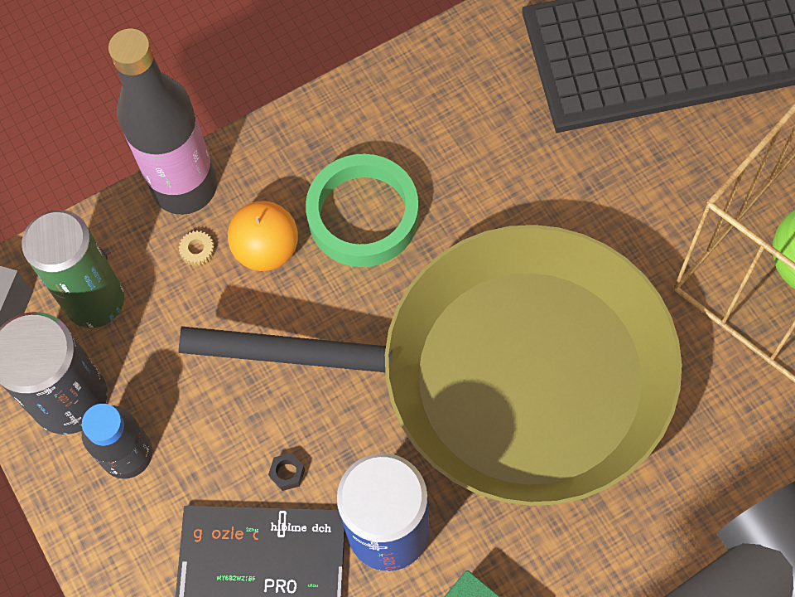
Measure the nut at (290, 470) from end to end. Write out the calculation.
Actual size ≈ 2.9 cm
Opposite edges: (269, 476), (303, 467)
Apparent size = √((303 - 269)² + (476 - 467)²) = 35 px
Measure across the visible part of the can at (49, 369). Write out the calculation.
Actual size ≈ 6.4 cm
Opposite edges: (17, 401), (78, 343)
Apparent size = √((78 - 17)² + (401 - 343)²) = 84 px
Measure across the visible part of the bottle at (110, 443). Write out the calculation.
Actual size ≈ 4.3 cm
Opposite edges: (93, 457), (137, 423)
Apparent size = √((137 - 93)² + (457 - 423)²) = 56 px
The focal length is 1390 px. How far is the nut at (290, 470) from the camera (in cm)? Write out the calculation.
Distance from the camera = focal length × actual size / apparent size = 1390 × 2.9 / 35 = 115.2 cm
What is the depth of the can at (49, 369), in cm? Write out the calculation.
Distance from the camera = focal length × actual size / apparent size = 1390 × 6.4 / 84 = 105.9 cm
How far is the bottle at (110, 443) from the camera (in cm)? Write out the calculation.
Distance from the camera = focal length × actual size / apparent size = 1390 × 4.3 / 56 = 106.7 cm
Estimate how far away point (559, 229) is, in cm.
116.8
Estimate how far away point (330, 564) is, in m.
1.10
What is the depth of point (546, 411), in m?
1.15
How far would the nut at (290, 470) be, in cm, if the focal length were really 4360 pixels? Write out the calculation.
Distance from the camera = focal length × actual size / apparent size = 4360 × 2.9 / 35 = 361.3 cm
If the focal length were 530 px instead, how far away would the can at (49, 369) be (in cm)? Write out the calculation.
Distance from the camera = focal length × actual size / apparent size = 530 × 6.4 / 84 = 40.4 cm
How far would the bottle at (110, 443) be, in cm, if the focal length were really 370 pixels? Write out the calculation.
Distance from the camera = focal length × actual size / apparent size = 370 × 4.3 / 56 = 28.4 cm
